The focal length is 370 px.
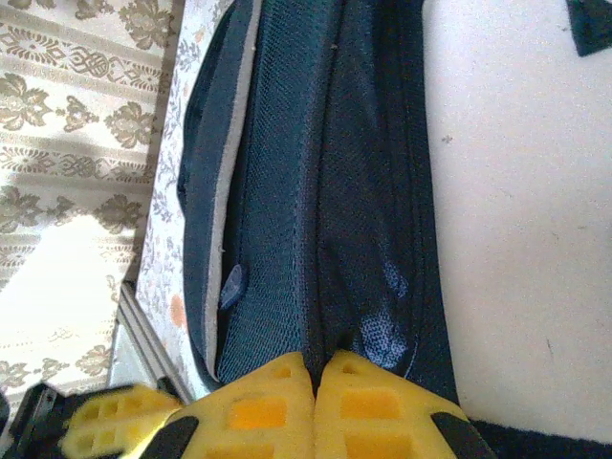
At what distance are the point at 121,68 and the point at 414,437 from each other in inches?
22.96

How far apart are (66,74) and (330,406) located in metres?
0.562

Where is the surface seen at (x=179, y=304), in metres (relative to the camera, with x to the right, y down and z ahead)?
(-0.160, 0.093, 0.460)

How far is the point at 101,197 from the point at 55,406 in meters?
0.402

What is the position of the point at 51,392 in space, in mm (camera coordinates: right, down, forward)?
(-174, 110, 249)

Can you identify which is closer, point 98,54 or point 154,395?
point 154,395

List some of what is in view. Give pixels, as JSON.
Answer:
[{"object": "large navy-blue fabric backpack", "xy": [326, 192]}]

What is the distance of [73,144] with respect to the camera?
50.9cm

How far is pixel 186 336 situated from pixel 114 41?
1.295 feet

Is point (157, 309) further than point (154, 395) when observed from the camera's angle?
Yes

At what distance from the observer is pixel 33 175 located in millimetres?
495

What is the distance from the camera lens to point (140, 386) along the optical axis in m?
0.238

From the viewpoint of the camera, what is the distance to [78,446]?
8.14 inches

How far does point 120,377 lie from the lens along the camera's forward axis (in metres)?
0.638

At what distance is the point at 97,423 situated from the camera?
216 mm

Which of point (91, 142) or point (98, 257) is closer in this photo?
point (91, 142)

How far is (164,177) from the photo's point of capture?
497mm

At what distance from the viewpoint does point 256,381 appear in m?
0.075
